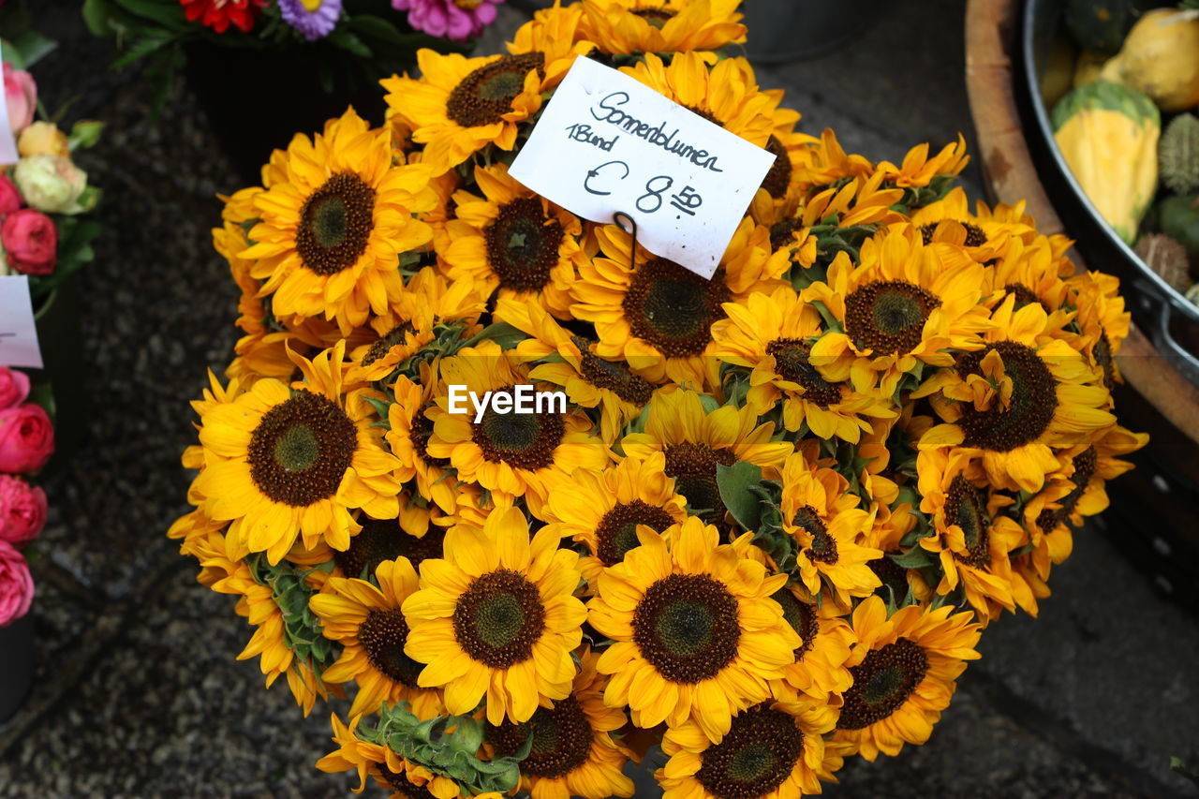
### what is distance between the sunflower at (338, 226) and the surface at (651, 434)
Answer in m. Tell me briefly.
Straight-line distance, the sunflower at (338, 226) to the surface at (651, 434): 0.24m.

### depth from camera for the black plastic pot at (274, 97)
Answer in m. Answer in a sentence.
The black plastic pot at (274, 97) appears at a camera distance of 1.61m.

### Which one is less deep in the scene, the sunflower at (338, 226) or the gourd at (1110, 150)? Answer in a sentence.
In this photo, of the sunflower at (338, 226) and the gourd at (1110, 150), the one closer to the camera is the sunflower.

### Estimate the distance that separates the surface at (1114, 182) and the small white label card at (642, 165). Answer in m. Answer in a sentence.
The vector from the surface at (1114, 182) to the small white label card at (642, 165) has a length of 0.57m.

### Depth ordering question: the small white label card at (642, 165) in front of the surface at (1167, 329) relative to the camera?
Yes

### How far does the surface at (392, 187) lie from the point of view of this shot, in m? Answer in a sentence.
The range from the camera to the surface at (392, 187) is 1.11m.

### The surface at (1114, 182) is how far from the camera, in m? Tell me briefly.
The surface at (1114, 182) appears at a camera distance of 1.50m.

